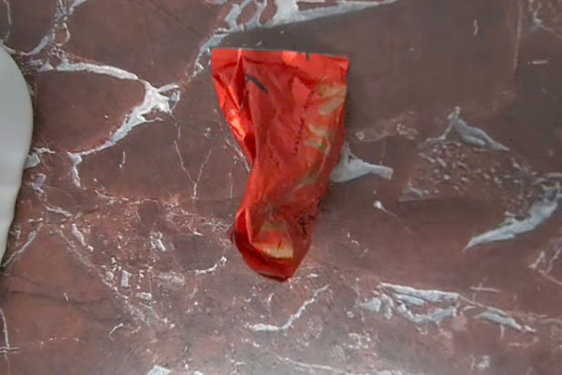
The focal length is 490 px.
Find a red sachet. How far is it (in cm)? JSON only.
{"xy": [282, 91], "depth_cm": 18.0}
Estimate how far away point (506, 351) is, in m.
0.179
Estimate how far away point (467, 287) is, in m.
0.183
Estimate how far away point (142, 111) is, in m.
0.221
